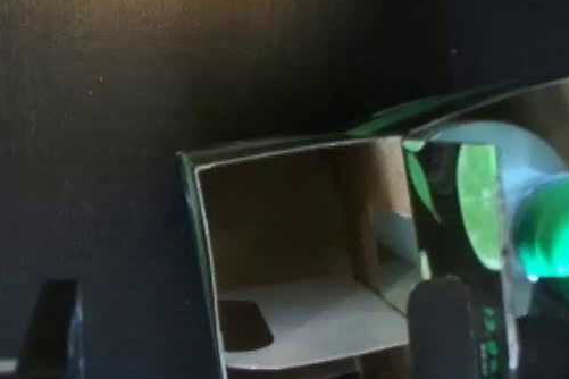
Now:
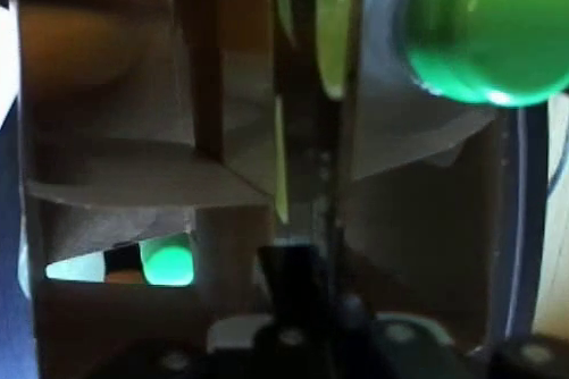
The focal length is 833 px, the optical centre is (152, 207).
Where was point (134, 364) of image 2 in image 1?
on the gripper
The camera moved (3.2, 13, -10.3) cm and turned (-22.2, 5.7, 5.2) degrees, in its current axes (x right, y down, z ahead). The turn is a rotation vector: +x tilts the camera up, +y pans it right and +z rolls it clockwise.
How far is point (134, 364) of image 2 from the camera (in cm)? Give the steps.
Match in image 1: it moves with the camera, so can't triangulate
Depth by eye ≈ 11.9 cm
